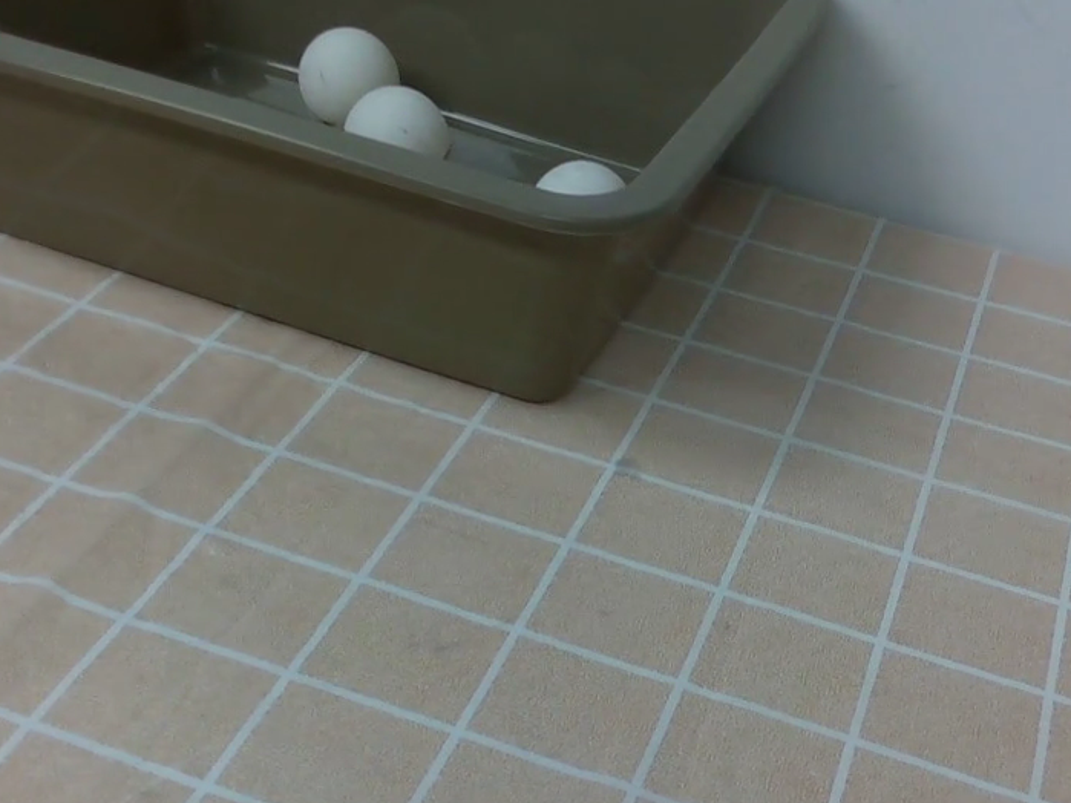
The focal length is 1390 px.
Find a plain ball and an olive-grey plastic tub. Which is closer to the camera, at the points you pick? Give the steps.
Plain ball: at (348, 65), depth ~ 55.0 cm
Olive-grey plastic tub: at (117, 138), depth ~ 42.6 cm
Compare the depths: 42.6 < 55.0
Answer: olive-grey plastic tub
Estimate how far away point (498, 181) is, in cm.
38.3
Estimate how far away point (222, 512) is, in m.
0.405
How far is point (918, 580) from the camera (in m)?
0.418
